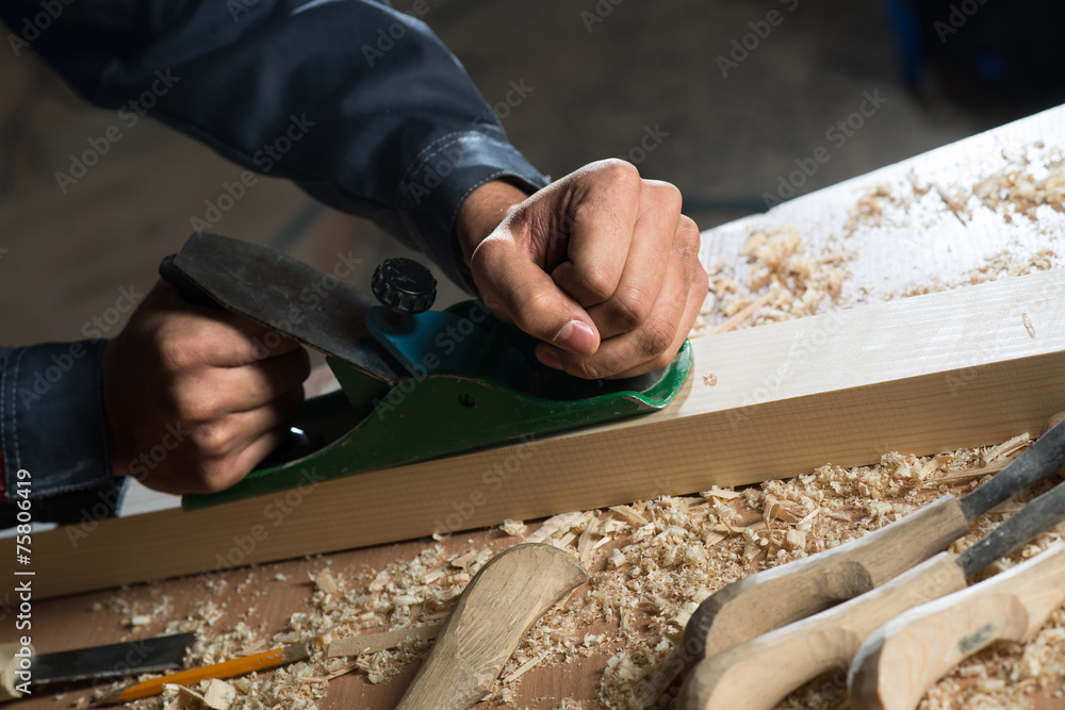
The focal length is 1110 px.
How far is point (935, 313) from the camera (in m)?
0.475
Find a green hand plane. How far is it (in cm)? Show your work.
Position in the image: (398, 364)
Edge pixels: (160, 270), (667, 402)
Apparent span = sqrt((667 - 160)^2 + (402 - 270)^2) = 524 px
True span ≈ 22.8 cm
Distance = focal length * true span / apparent span = 1110 * 22.8 / 524 = 48.3 cm
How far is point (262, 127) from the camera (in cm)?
66.7
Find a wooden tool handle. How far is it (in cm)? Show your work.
Position in the image: (818, 580)
Edge pixels: (682, 646), (963, 516)
Apparent span = sqrt((963 - 682)^2 + (646 - 516)^2) = 310 px
True span ≈ 10.8 cm
Distance = focal length * true span / apparent span = 1110 * 10.8 / 310 = 38.7 cm
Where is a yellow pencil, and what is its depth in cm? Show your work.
Position in the image: (210, 672)
Edge pixels: (93, 702), (312, 648)
Apparent span = sqrt((312 - 93)^2 + (702 - 648)^2) = 226 px
True span ≈ 9.7 cm
Distance = focal length * true span / apparent span = 1110 * 9.7 / 226 = 47.6 cm
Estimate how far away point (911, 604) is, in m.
0.372
